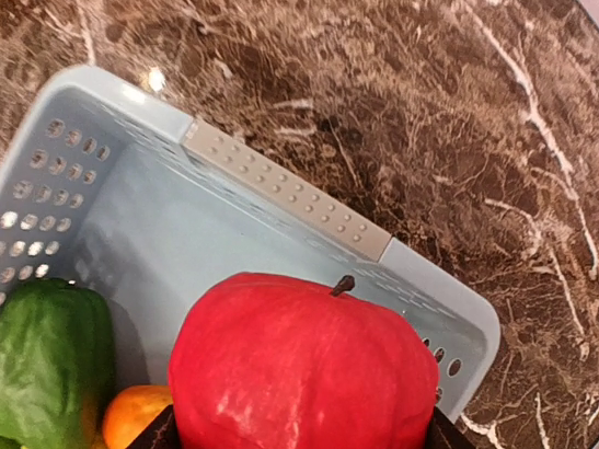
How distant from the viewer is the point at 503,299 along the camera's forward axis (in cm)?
22.1

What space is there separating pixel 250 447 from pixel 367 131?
186 millimetres

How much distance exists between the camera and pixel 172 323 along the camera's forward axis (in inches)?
7.88

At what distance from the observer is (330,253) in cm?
18.7

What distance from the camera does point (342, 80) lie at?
0.703 ft

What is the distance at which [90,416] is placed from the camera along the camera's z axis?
14.9cm

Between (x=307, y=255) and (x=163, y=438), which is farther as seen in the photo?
(x=307, y=255)

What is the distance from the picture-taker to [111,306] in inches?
7.78

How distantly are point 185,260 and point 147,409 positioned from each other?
3.29 inches

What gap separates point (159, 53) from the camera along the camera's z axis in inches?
8.06

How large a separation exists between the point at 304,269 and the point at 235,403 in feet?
0.456

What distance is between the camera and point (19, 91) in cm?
19.5

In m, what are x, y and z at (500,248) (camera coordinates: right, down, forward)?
(0.132, 0.015, 0.222)

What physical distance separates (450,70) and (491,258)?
0.126 meters

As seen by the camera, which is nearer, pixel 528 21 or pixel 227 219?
pixel 227 219

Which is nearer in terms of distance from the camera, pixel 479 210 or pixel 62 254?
pixel 62 254

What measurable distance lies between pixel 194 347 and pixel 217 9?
8.32 inches

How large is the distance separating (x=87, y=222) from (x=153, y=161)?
54 millimetres

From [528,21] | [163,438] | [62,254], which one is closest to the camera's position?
[163,438]

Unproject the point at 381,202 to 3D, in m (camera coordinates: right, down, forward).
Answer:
(0.048, -0.013, 0.215)

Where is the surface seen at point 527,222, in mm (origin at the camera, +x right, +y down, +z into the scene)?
(155, -2, 224)

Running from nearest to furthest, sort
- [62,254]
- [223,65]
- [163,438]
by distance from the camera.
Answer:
[163,438] → [62,254] → [223,65]

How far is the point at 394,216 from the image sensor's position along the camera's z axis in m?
0.215
